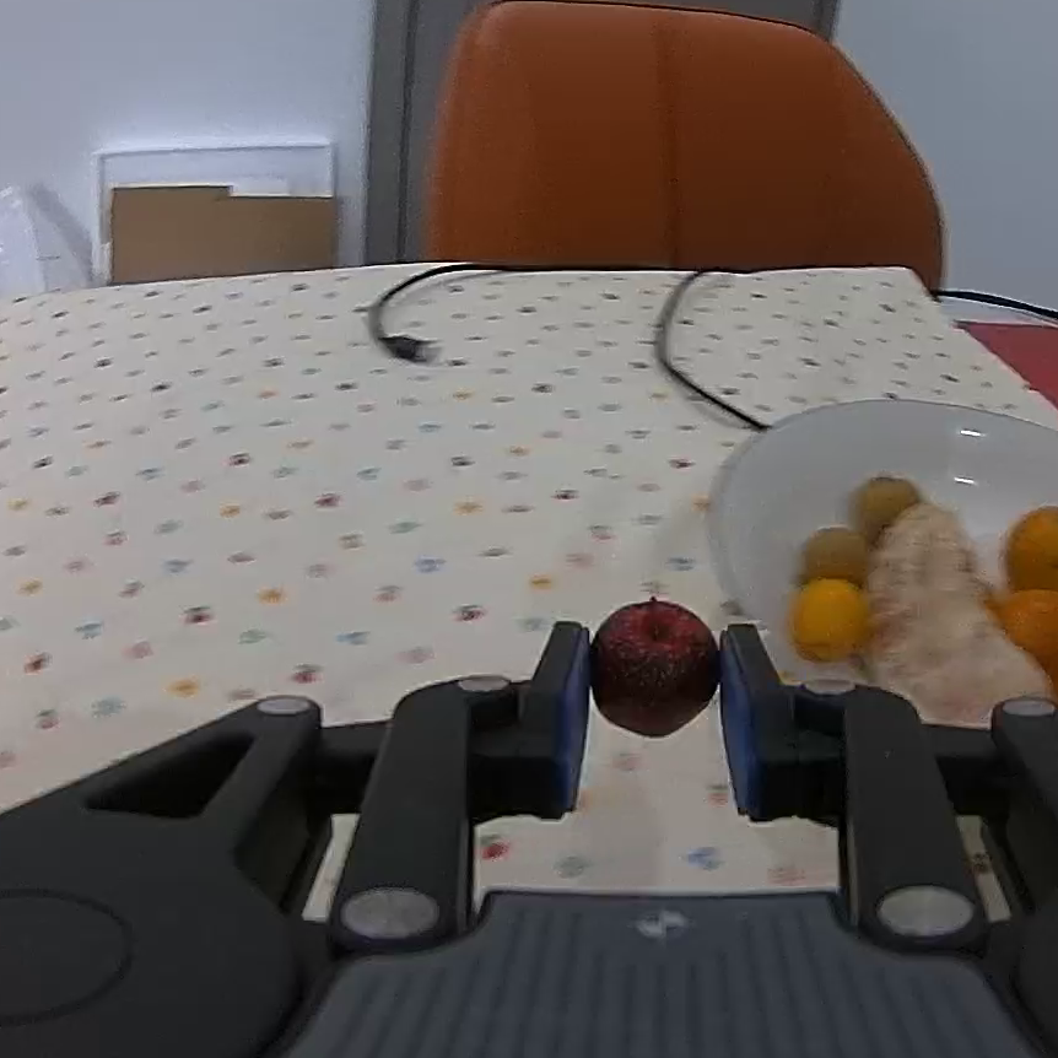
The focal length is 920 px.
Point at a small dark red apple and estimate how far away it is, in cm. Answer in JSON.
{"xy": [656, 663], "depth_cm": 14.4}
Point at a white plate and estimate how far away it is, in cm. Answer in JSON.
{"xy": [926, 440], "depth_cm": 35.8}
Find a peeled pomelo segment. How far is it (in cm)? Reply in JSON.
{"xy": [926, 605], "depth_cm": 26.2}
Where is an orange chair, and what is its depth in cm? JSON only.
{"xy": [681, 149], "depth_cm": 72.3}
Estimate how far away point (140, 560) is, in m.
0.276
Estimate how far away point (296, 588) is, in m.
0.279
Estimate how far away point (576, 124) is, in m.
0.635
